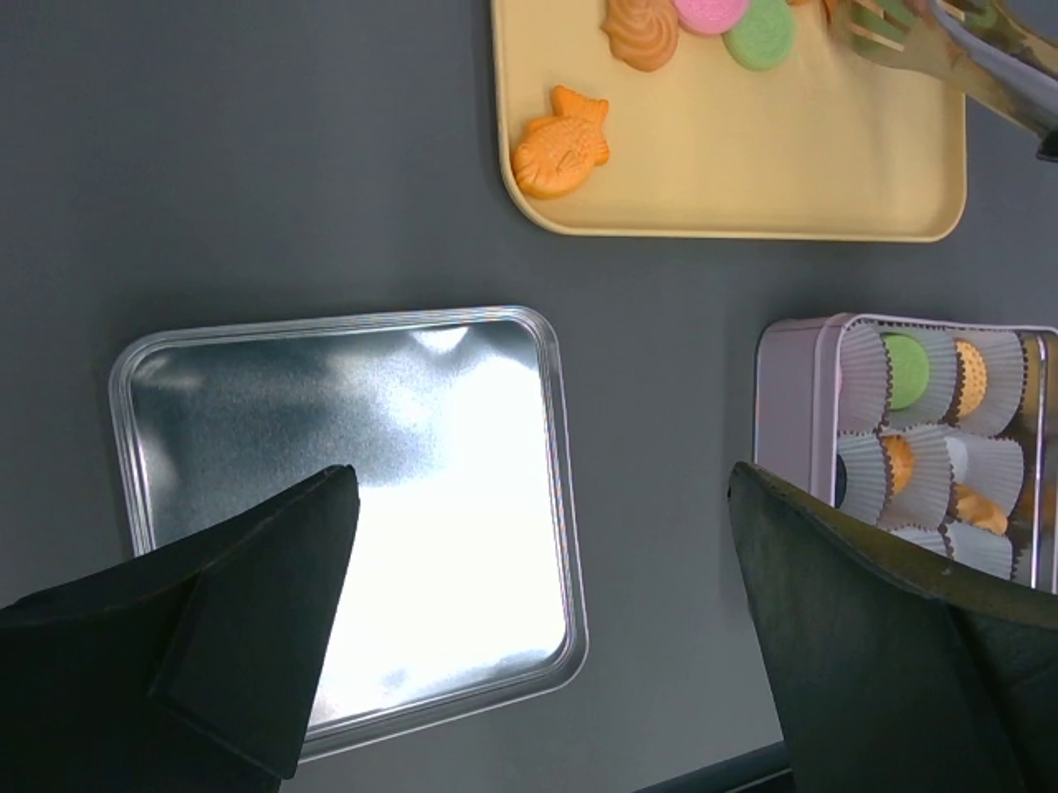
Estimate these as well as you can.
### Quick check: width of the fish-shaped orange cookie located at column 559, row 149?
About 3.9 centimetres across.

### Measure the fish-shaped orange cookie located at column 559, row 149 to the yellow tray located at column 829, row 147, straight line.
Around 18.3 centimetres.

